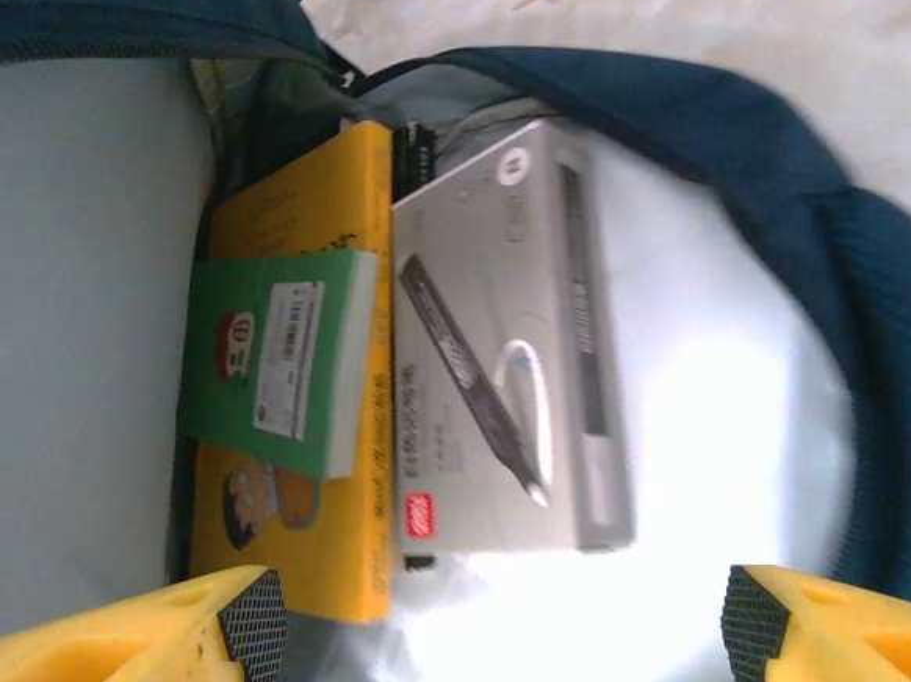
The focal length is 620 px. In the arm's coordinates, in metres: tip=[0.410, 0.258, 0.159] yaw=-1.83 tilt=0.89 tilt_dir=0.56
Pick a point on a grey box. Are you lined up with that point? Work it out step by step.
Grey box: pixel (501, 343)
Where the gripper would land if lowered straight down: (800, 506)
Offset right in the image ≈ -0.081 m
Offset up in the image ≈ 0.057 m
Image right, in the arm's axes = (cos(yaw), sin(yaw)) = (cos(-1.83), sin(-1.83)) = (-0.256, -0.967)
Image up, in the arm's axes = (-sin(yaw), cos(yaw)) = (0.967, -0.256)
Move = offset right * image right + offset up * image up = -0.081 * (-0.256, -0.967) + 0.057 * (0.967, -0.256) = (0.076, 0.064) m
Goal = tip + move = (0.410, 0.258) + (0.076, 0.064) = (0.486, 0.322) m
Length of the move = sqrt(0.076^2 + 0.064^2) = 0.099 m
Lined up (within 0.02 m)? 0.099 >= 0.02, so no
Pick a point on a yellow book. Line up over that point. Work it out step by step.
Yellow book: pixel (298, 202)
Where the gripper would land if lowered straight down: (800, 506)
Offset right in the image ≈ -0.198 m
Offset up in the image ≈ 0.136 m
Image right, in the arm's axes = (cos(yaw), sin(yaw)) = (cos(-1.83), sin(-1.83)) = (-0.256, -0.967)
Image up, in the arm's axes = (-sin(yaw), cos(yaw)) = (0.967, -0.256)
Move = offset right * image right + offset up * image up = -0.198 * (-0.256, -0.967) + 0.136 * (0.967, -0.256) = (0.182, 0.157) m
Goal = tip + move = (0.410, 0.258) + (0.182, 0.157) = (0.592, 0.415) m
Length of the move = sqrt(0.182^2 + 0.157^2) = 0.240 m
Lined up to begin with (within 0.02 m)? 0.240 >= 0.02, so no
